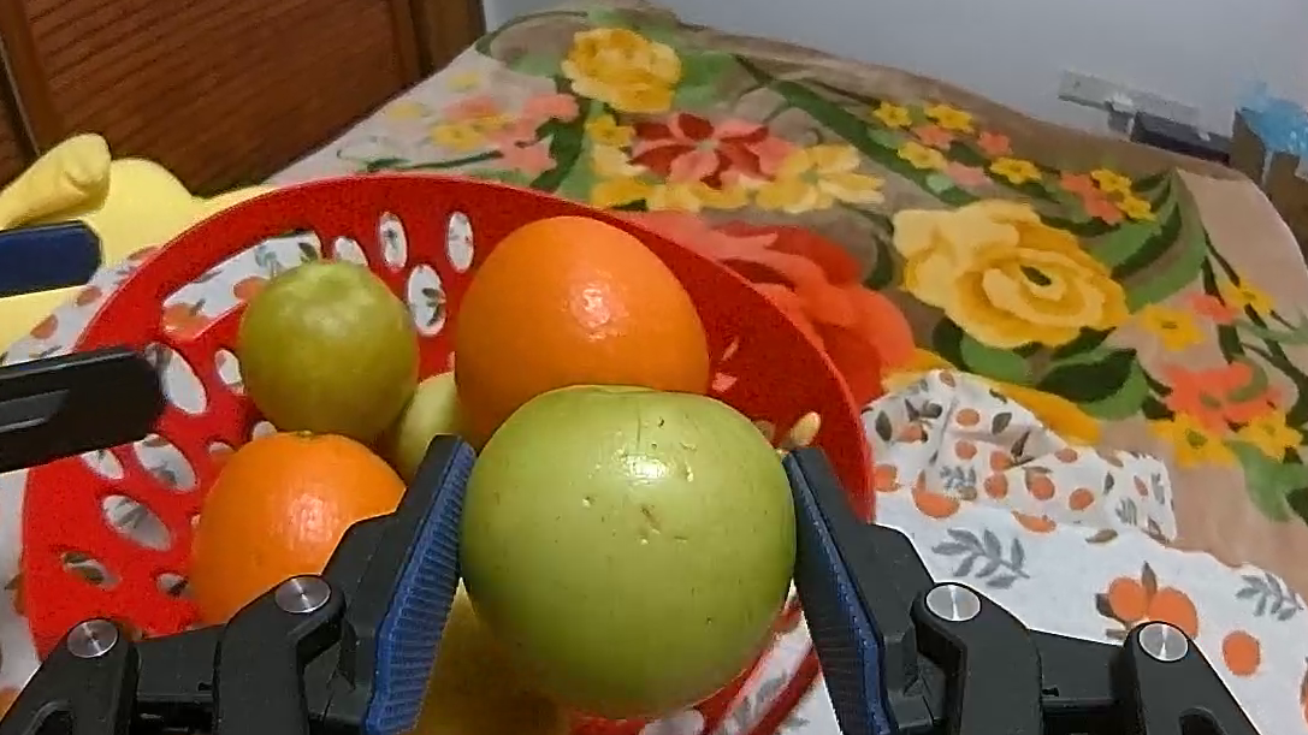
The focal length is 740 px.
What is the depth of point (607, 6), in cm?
131.1
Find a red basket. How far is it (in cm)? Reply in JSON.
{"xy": [106, 521], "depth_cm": 18.0}
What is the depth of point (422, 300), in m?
0.286
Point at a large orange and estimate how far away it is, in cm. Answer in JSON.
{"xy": [568, 304], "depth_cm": 20.3}
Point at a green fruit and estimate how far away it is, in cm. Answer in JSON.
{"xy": [628, 521], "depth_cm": 8.8}
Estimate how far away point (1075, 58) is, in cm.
164.9
